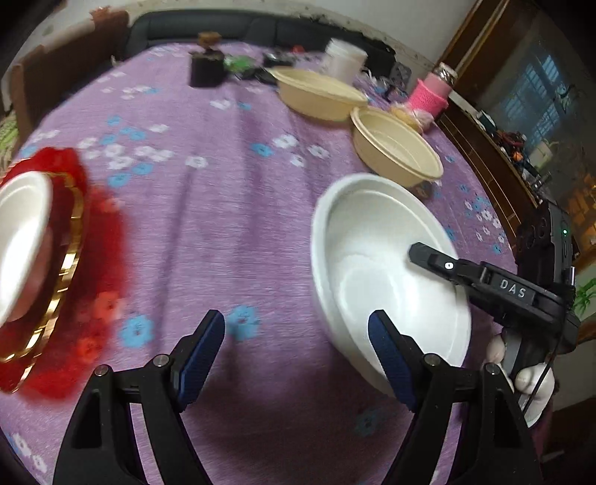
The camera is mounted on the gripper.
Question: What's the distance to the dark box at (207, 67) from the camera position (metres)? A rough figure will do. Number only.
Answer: 0.24

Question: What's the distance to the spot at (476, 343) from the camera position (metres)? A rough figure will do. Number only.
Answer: 0.19

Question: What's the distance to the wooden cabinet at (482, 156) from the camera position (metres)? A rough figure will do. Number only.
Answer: 0.74

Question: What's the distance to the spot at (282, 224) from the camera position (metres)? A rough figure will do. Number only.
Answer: 0.18

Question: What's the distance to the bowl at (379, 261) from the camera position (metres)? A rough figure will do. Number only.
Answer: 0.19

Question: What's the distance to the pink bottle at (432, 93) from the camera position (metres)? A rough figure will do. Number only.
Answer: 0.35

